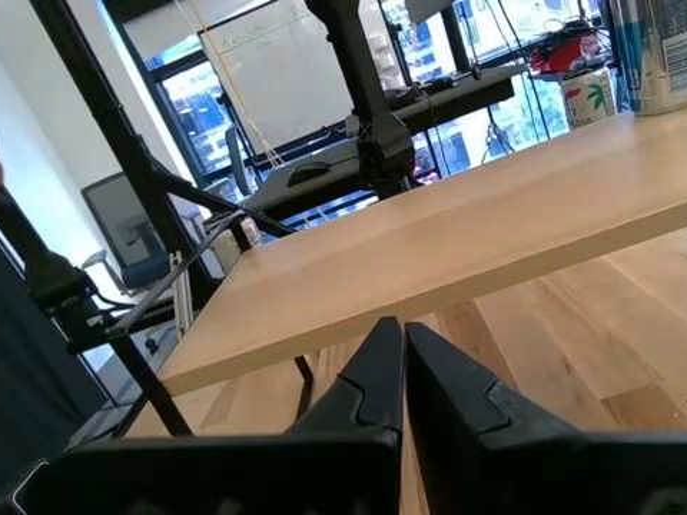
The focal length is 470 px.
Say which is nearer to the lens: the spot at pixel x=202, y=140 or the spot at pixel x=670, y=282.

the spot at pixel x=670, y=282

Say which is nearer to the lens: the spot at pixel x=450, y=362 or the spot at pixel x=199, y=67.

the spot at pixel x=450, y=362

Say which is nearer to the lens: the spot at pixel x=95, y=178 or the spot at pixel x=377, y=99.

the spot at pixel x=377, y=99

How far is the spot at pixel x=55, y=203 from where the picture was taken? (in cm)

338 cm

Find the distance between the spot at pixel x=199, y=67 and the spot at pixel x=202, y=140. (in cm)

55 cm

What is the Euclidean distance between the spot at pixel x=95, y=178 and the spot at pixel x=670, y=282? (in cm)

387 cm

